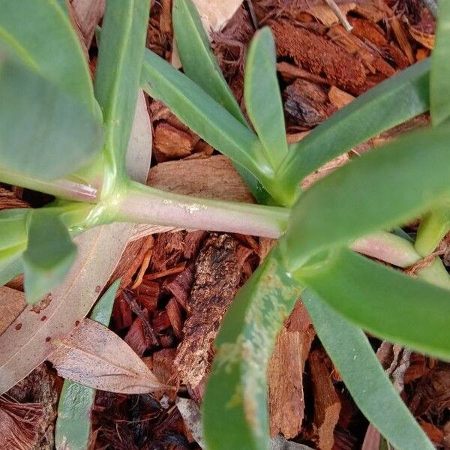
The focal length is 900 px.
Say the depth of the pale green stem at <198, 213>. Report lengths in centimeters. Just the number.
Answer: 25.7
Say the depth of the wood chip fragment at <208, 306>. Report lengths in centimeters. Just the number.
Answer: 29.7
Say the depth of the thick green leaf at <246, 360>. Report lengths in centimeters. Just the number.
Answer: 21.0
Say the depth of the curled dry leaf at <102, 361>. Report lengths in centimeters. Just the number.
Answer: 29.3
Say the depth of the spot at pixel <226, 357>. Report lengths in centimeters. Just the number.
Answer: 21.2
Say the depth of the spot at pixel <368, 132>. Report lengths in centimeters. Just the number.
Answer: 24.4
